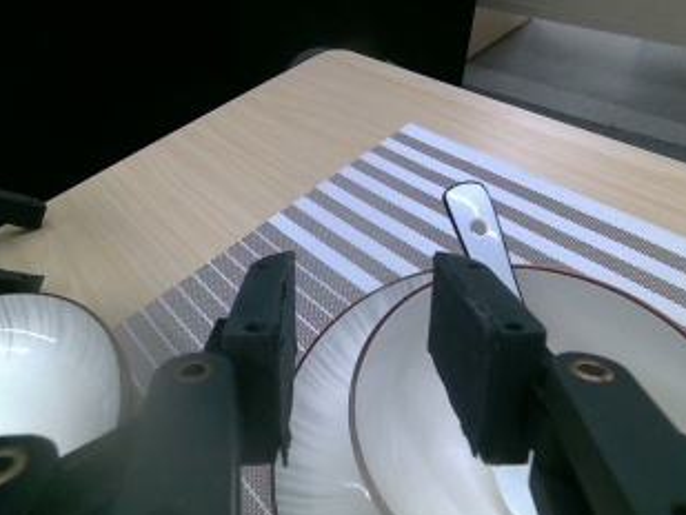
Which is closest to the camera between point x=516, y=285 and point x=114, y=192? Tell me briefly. Depth-wise, of point x=516, y=285 and point x=114, y=192, the nearer is point x=516, y=285.
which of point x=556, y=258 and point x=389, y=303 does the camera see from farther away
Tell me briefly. From the camera's viewpoint, the farther of point x=556, y=258 and point x=389, y=303 is point x=556, y=258.
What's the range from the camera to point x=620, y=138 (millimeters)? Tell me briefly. From the lens, point x=620, y=138 is about 1389 mm away.
